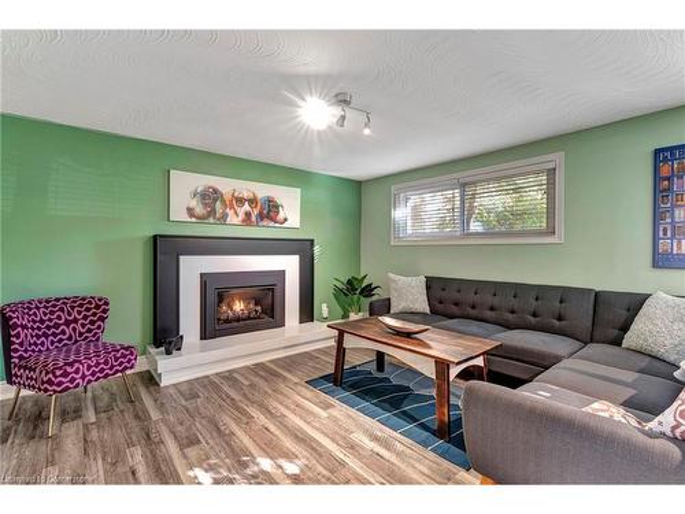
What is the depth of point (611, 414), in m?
1.35
